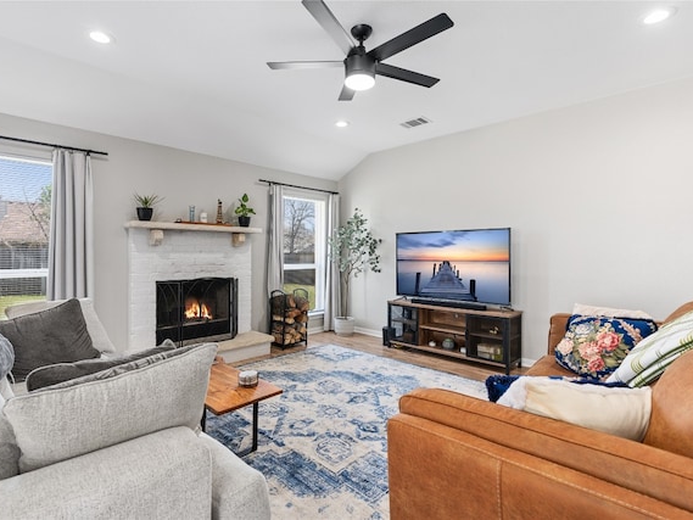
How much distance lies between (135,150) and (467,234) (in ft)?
12.5

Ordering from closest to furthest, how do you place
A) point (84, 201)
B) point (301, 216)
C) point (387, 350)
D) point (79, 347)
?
point (79, 347) < point (84, 201) < point (387, 350) < point (301, 216)

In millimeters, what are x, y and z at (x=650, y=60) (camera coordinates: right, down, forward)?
(2386, -1568, 2963)

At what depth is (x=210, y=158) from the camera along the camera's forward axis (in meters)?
4.46

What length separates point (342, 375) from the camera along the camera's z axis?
12.1 ft

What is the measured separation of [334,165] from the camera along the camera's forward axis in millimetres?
5559

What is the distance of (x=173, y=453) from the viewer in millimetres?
936

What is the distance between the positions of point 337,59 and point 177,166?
7.60 feet

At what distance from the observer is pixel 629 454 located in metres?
0.84

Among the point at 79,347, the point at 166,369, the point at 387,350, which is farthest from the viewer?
the point at 387,350

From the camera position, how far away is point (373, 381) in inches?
139

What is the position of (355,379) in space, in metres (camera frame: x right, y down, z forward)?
(0.08, 1.17, 3.58)

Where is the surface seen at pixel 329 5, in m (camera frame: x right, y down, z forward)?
(-0.11, -1.57, 2.25)

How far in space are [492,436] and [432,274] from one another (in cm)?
370

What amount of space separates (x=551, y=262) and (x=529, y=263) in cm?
21

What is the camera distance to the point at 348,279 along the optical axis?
5.87 meters

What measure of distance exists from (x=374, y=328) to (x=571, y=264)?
8.98ft

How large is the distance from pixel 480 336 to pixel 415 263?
46.7 inches

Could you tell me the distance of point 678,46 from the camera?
9.12 feet

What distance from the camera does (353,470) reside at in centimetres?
209

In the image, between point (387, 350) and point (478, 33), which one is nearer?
point (478, 33)

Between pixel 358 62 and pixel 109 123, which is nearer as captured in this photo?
pixel 358 62

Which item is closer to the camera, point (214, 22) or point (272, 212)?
point (214, 22)
